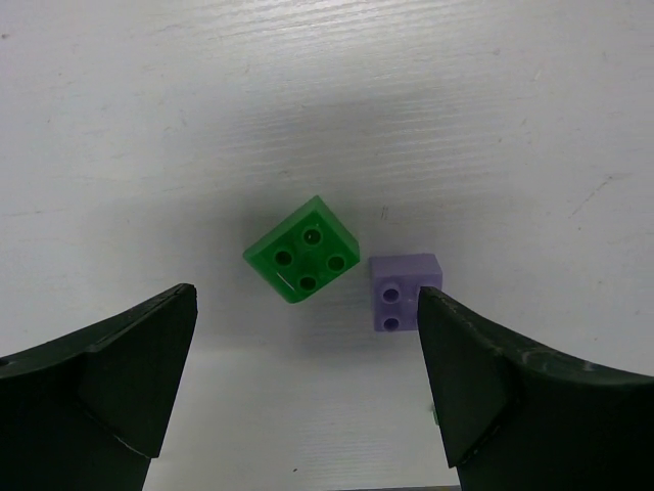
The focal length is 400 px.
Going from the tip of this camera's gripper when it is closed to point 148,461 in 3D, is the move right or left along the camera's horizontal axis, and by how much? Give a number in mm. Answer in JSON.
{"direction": "left", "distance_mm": 43}

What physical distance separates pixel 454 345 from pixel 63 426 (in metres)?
0.091

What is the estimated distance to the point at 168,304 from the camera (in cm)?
12.3

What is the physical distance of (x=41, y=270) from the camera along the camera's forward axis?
8.16 inches

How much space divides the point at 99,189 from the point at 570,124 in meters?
0.210

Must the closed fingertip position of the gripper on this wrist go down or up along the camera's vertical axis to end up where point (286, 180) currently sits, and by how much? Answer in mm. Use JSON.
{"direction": "up", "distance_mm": 48}

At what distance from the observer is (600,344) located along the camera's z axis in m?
0.212

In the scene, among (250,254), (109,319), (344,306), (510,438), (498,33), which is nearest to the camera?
(510,438)

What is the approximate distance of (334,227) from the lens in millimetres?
172

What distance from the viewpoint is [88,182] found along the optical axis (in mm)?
186

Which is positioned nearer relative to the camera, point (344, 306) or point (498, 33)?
point (498, 33)

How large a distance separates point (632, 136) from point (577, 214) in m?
0.037

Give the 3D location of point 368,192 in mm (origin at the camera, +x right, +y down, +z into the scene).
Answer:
(22, -26, 182)

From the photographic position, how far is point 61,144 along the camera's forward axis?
17.8 centimetres

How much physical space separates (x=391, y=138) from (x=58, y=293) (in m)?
0.189

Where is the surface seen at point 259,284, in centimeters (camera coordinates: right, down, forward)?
(-3.1, 1.8, 20.5)

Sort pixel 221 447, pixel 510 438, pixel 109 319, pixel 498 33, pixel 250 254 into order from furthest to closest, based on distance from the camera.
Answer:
pixel 221 447 > pixel 250 254 > pixel 498 33 > pixel 109 319 > pixel 510 438

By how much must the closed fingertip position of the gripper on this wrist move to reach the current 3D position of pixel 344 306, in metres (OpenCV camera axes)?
(0.019, 0.013, 0.059)

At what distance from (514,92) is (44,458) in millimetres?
186

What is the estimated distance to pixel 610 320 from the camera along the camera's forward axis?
205mm

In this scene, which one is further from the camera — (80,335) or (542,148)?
(542,148)

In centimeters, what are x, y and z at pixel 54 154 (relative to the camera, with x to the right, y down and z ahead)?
(-12.0, -4.3, 18.1)

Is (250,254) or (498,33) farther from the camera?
(250,254)

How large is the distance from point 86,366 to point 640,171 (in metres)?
0.216

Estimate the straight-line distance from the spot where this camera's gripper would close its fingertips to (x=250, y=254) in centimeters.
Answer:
4.6

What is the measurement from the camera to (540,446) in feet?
0.220

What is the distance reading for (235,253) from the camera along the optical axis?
0.650 feet
